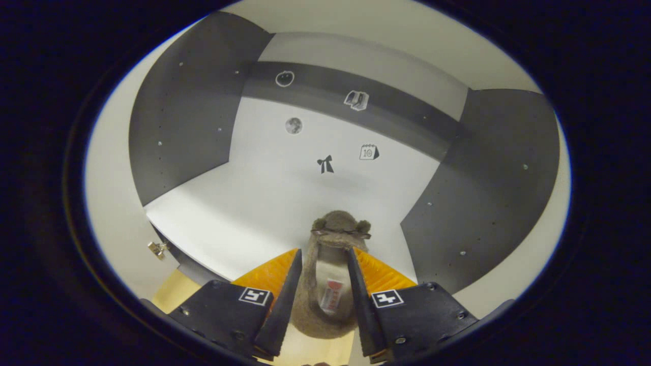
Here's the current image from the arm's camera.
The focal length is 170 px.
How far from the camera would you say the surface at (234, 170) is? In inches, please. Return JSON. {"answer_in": 14.5}
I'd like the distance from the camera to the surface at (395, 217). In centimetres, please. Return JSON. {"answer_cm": 37.1}
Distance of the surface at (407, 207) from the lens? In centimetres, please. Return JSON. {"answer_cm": 35.4}
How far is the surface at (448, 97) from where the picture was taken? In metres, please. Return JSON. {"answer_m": 0.217}
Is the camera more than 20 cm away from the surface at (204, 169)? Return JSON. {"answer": true}
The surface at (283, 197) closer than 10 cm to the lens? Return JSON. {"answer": false}
